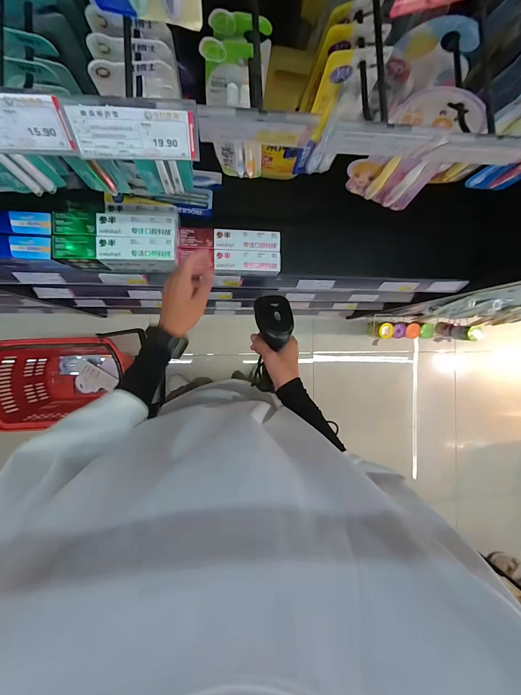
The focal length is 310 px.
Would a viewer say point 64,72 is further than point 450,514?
No

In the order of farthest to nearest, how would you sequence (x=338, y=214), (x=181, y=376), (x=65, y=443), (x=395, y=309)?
(x=181, y=376)
(x=395, y=309)
(x=338, y=214)
(x=65, y=443)

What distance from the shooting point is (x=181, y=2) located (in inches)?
7.09

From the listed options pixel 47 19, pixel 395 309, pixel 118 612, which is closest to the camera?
pixel 118 612

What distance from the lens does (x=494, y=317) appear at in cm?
110.6

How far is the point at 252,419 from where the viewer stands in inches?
15.66

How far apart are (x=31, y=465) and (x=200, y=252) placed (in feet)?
1.218

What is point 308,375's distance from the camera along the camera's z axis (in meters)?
1.544

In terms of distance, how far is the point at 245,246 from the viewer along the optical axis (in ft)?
2.249

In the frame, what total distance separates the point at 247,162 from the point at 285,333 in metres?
0.262

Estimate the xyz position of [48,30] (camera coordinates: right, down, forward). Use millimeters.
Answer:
(-201, -300, 292)

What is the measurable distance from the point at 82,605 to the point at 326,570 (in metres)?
0.162

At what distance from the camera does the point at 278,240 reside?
2.261 feet

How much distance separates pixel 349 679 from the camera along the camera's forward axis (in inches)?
6.42

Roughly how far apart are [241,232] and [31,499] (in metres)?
0.584

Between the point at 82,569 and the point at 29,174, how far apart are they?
0.485m

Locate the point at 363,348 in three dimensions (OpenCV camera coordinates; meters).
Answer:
(0.498, 0.003, 1.496)

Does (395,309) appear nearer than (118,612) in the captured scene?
No

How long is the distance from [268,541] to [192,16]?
1.165ft

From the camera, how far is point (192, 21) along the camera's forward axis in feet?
0.630

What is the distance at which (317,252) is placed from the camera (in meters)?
0.765

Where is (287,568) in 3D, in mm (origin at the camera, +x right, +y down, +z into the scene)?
(19, 154, 215)

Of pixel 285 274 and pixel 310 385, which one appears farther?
pixel 310 385
